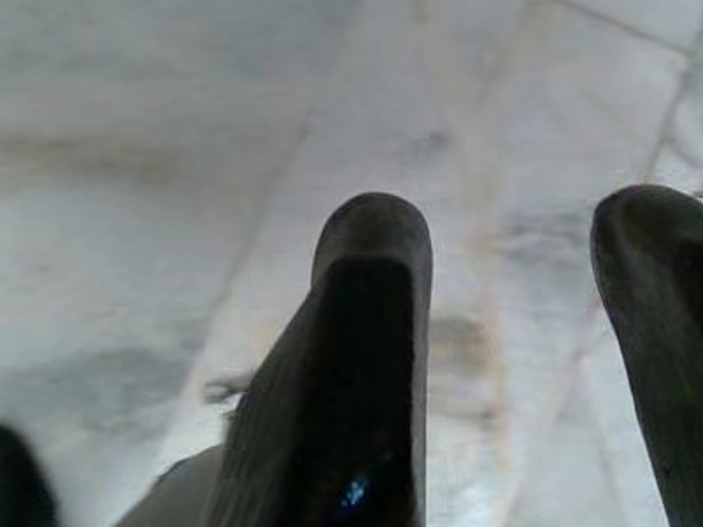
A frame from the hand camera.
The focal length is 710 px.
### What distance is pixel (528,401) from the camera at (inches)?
24.9

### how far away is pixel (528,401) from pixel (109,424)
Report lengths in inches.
14.4

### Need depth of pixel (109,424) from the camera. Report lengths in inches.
24.9

